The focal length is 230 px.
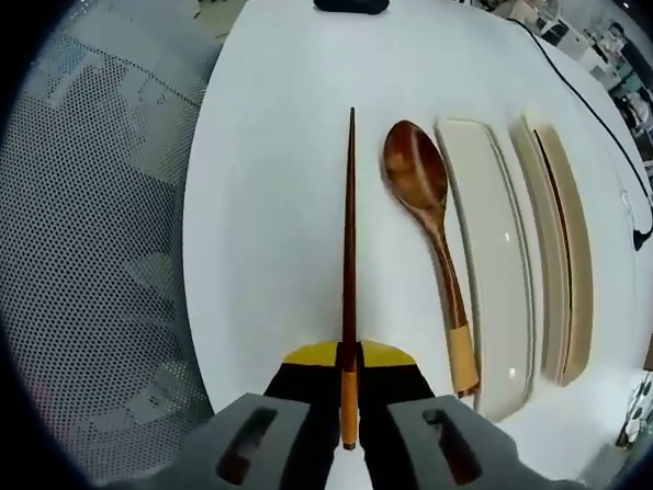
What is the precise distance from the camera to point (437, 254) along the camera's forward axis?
0.428 feet

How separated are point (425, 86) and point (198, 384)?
0.33 metres

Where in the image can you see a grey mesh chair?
[91,257]

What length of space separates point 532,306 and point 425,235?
0.11 m

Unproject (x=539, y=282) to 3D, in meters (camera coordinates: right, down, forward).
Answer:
(0.162, 0.031, 0.120)

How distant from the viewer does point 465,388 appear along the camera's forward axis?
0.356 feet

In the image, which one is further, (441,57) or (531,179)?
(441,57)

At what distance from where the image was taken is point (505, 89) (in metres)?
0.16

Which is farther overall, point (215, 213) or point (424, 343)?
point (215, 213)

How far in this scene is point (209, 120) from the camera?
0.16m

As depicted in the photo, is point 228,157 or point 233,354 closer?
point 233,354

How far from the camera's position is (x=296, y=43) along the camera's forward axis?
6.92 inches

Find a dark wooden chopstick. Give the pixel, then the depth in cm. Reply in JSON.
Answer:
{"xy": [348, 235], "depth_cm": 13.4}

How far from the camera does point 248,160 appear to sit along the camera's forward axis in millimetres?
150

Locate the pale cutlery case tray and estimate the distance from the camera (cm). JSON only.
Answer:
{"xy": [488, 257], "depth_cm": 12.7}

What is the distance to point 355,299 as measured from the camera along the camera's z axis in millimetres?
125

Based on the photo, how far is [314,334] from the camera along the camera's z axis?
0.13m

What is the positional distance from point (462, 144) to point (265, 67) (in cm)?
19.1

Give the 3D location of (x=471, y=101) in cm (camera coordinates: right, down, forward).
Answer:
(13.1, -13.3, 15.2)

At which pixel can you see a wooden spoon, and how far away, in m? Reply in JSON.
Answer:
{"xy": [426, 202], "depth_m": 0.125}

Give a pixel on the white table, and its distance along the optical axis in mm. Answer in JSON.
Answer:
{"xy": [267, 202], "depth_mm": 143}

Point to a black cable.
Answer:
[592,110]

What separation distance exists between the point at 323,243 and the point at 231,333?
8.2cm
